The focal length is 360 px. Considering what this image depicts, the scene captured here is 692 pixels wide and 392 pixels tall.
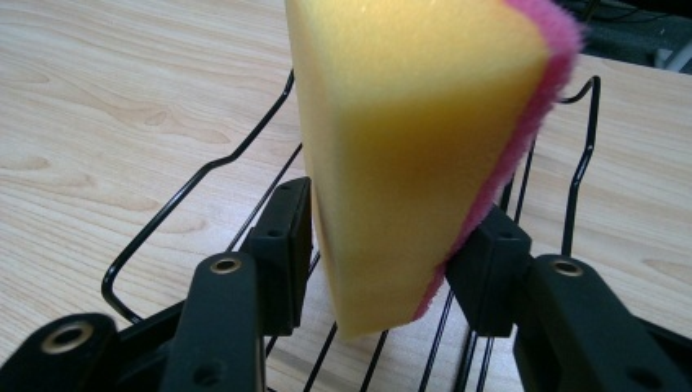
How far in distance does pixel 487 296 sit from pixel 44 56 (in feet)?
1.214

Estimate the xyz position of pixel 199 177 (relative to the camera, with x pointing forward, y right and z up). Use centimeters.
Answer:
(20.6, -8.5, 1.1)

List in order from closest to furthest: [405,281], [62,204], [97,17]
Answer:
1. [405,281]
2. [62,204]
3. [97,17]

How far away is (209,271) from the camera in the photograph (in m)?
0.068

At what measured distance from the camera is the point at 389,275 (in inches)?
2.96

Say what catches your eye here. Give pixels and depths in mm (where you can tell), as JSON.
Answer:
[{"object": "black wire rack", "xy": [196, 175]}, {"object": "yellow sponge", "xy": [408, 164], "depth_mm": 45}]

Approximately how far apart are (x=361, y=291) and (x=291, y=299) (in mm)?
16

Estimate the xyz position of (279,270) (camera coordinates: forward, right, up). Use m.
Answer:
(0.074, -0.014, -0.016)

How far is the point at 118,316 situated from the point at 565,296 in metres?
0.182

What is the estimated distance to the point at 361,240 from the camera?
63 millimetres

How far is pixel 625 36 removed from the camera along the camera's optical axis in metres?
1.398

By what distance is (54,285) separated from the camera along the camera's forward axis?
0.175 meters

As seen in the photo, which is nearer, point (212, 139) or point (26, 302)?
point (26, 302)

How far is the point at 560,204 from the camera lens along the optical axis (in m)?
0.197

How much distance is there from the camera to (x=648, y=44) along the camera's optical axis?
136.7 centimetres

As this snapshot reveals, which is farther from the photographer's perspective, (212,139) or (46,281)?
(212,139)

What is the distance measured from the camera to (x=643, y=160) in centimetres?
21.4

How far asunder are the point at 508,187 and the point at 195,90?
222 millimetres
